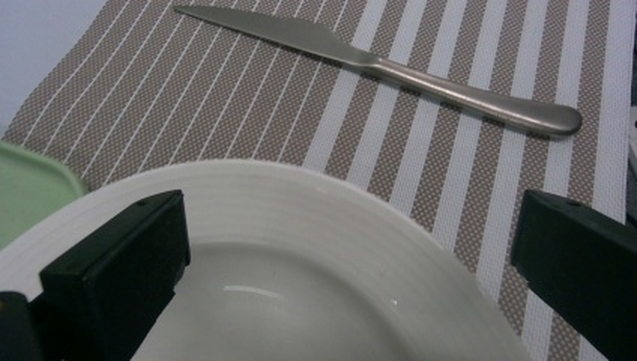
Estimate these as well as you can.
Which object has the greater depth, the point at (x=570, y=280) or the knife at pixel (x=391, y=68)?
The knife at pixel (x=391, y=68).
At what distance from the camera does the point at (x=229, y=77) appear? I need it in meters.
0.179 m.
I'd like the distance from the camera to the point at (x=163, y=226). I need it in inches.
3.0 in.
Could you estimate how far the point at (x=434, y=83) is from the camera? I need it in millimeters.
169 mm.
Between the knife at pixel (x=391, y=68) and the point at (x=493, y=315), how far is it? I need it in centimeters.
12.5 cm.
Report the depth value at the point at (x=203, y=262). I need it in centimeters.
12.6 cm.
